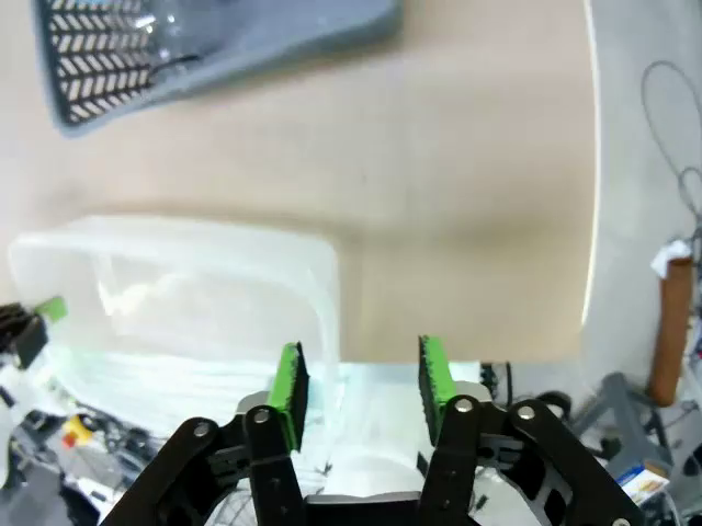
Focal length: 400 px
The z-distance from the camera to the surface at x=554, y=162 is twenty-six centimetres.
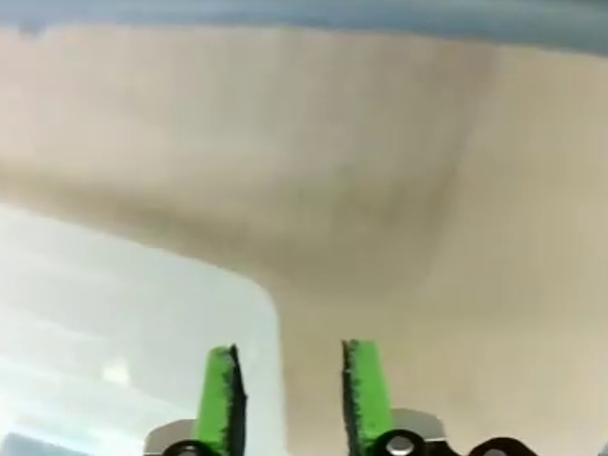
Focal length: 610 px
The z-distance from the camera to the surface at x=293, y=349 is twenty-six centimetres.
